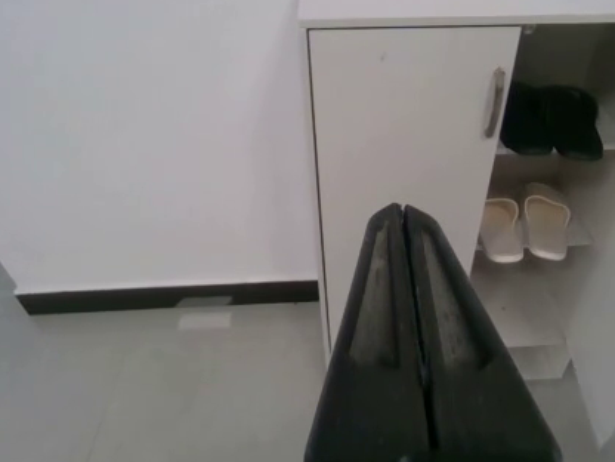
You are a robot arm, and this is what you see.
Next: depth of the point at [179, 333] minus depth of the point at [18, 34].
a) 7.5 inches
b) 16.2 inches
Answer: b
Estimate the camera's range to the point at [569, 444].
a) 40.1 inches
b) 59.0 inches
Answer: a
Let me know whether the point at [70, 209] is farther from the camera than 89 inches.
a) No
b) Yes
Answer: a
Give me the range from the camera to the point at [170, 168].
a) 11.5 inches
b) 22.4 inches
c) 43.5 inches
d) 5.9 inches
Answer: c
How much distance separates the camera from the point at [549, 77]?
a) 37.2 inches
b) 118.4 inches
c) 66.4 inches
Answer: a
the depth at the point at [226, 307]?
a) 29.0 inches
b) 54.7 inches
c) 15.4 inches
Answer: b
